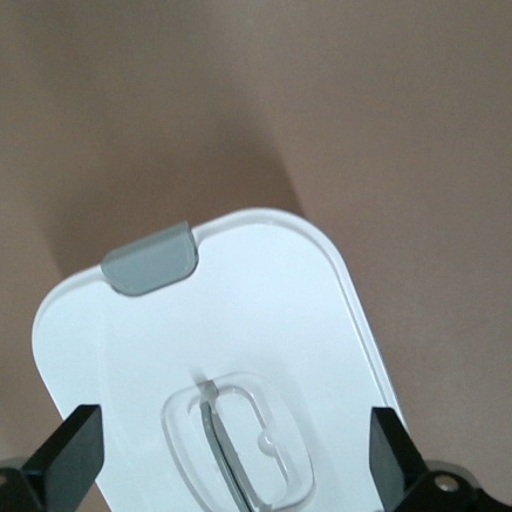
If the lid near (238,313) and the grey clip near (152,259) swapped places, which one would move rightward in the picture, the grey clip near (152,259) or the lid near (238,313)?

the grey clip

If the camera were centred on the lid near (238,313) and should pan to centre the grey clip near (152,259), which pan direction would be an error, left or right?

right

